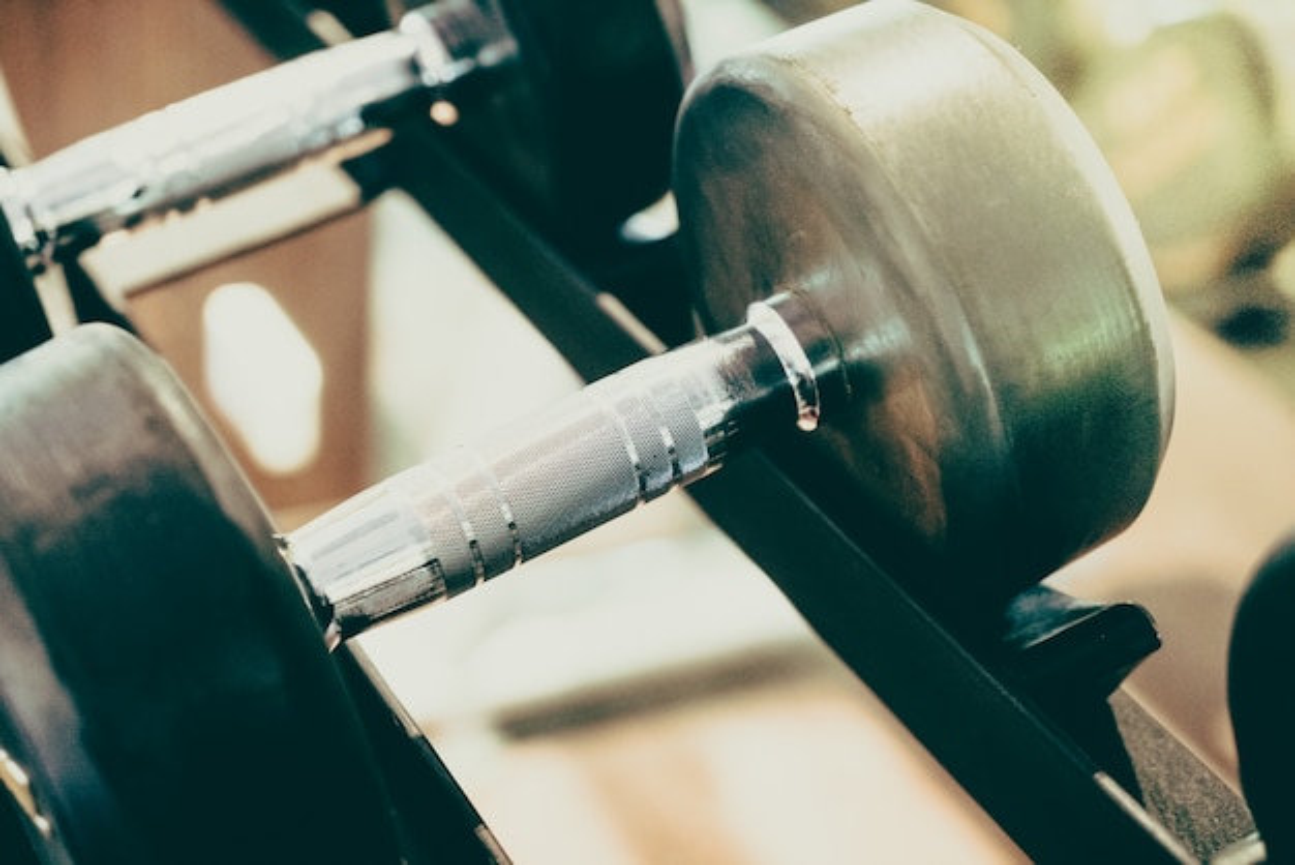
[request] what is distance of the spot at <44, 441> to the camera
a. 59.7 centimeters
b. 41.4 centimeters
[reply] b
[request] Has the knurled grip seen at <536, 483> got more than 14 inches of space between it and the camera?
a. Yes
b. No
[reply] a
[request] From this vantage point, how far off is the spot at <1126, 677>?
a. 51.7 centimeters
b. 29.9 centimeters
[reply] a
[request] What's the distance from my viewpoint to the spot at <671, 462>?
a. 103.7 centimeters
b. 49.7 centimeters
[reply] b
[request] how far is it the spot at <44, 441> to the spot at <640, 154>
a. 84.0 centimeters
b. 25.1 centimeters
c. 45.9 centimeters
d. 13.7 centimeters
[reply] b
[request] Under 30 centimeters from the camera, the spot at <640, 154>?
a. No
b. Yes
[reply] a
